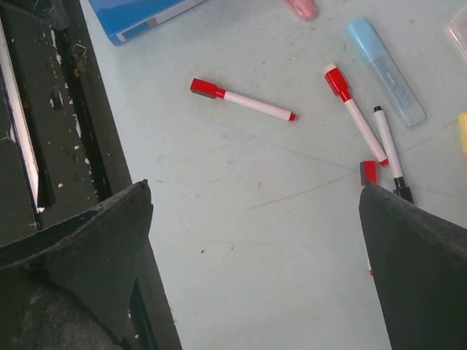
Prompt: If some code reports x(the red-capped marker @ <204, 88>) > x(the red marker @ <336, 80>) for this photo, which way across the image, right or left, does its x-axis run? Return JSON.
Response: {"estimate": "left"}

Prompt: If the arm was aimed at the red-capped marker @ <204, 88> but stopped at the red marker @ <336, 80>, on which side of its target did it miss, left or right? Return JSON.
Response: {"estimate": "right"}

